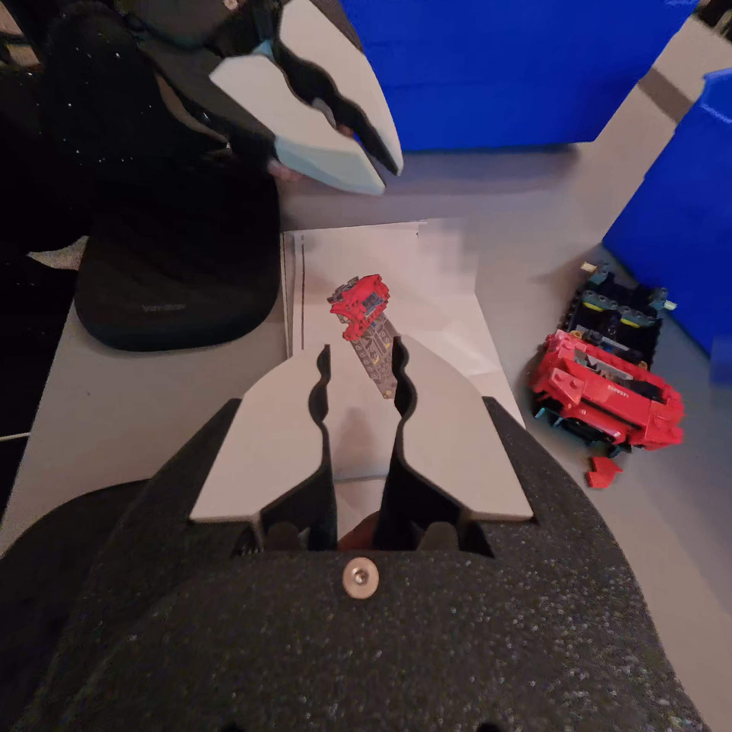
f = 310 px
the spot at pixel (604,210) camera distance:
265 millimeters
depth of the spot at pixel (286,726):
37 millimeters
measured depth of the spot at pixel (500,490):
67 millimeters
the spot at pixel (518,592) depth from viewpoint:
48 millimeters
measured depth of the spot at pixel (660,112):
339 millimeters
